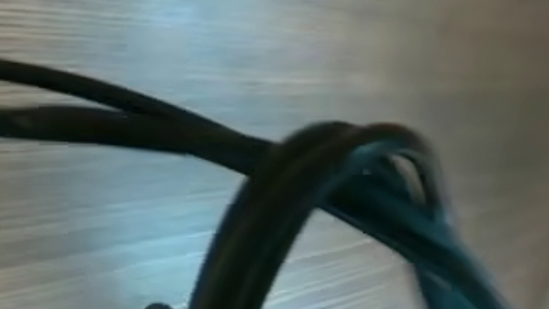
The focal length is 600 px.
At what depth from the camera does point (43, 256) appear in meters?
0.267

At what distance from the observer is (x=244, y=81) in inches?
12.52

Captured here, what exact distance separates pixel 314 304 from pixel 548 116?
340mm

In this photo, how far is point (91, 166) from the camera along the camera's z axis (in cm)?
26.8

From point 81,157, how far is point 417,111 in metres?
0.274

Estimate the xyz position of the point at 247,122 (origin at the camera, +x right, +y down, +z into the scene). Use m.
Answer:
(-0.016, -0.018, 0.332)

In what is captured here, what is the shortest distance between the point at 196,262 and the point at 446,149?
25.8 centimetres

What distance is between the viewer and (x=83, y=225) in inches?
10.93

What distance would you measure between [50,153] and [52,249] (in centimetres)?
4.9

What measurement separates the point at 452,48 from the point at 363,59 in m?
0.105

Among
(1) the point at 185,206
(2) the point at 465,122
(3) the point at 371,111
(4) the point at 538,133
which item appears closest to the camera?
(1) the point at 185,206

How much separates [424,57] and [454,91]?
2.37 inches

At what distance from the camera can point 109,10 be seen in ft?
0.804

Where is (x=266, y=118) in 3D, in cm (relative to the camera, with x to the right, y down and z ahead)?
(-0.6, -2.1, 34.1)

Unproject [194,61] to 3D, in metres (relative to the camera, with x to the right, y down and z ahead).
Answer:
(-0.040, -0.046, 0.289)

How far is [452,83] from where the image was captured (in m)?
0.477

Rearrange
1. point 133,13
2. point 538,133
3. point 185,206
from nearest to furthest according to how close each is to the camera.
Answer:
point 133,13 → point 185,206 → point 538,133

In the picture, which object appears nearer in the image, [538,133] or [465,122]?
[465,122]

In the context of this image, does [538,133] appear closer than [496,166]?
No

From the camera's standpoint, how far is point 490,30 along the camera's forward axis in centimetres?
49.0

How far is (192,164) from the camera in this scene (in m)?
0.313

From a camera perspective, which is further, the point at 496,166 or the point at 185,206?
the point at 496,166

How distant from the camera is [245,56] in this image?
0.312 m
